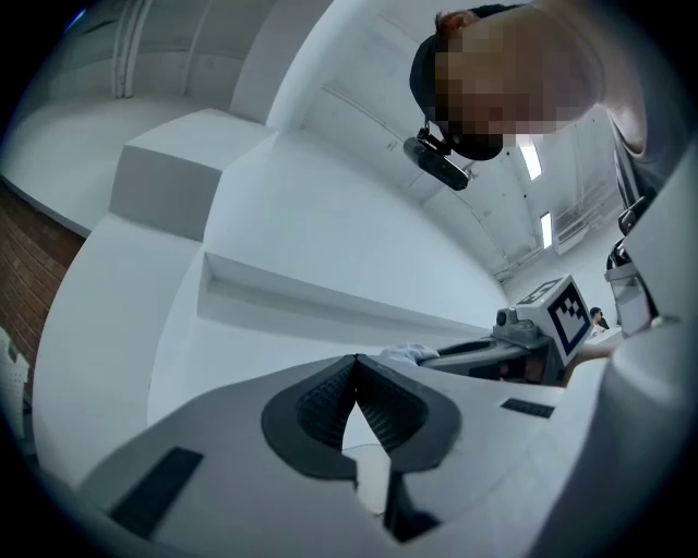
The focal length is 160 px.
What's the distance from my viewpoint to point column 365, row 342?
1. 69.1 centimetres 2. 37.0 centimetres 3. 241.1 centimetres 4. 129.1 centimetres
1.
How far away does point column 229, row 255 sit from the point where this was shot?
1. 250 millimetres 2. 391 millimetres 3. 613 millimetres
2.
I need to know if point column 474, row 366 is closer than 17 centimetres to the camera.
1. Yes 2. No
1.
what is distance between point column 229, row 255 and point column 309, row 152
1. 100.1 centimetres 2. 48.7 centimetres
1.
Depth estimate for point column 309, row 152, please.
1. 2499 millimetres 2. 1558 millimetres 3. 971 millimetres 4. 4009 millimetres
3.
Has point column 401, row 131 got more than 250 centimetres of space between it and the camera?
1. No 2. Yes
1.
